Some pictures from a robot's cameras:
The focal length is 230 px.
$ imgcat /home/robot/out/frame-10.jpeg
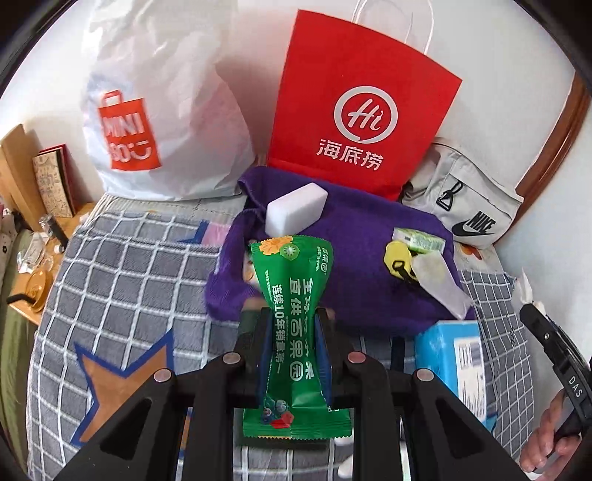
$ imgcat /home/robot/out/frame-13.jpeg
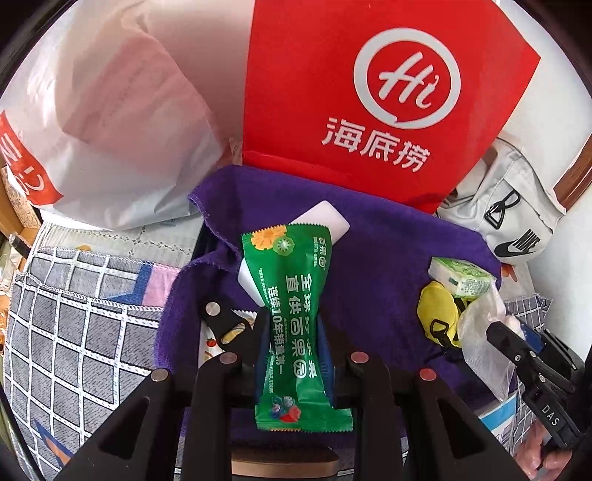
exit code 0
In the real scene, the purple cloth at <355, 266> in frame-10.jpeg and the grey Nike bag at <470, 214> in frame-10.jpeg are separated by 27.7 cm, point to point.
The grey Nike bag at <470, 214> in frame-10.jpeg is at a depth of 33.2 cm.
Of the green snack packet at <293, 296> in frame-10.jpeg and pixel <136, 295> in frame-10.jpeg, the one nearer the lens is the green snack packet at <293, 296> in frame-10.jpeg.
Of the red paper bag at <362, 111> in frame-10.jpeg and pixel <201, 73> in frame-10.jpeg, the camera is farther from the red paper bag at <362, 111> in frame-10.jpeg.
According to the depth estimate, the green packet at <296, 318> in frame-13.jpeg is 11.4 cm from the camera.
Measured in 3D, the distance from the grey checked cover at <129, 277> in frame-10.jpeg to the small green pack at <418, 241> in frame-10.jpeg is 38.0 cm.
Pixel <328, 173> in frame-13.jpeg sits 19.6 cm from the camera.
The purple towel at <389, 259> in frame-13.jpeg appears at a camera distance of 21.5 cm.
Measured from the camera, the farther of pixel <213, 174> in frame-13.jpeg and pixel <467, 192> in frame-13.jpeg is pixel <467, 192> in frame-13.jpeg.
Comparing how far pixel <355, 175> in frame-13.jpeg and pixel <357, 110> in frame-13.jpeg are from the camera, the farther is pixel <355, 175> in frame-13.jpeg.
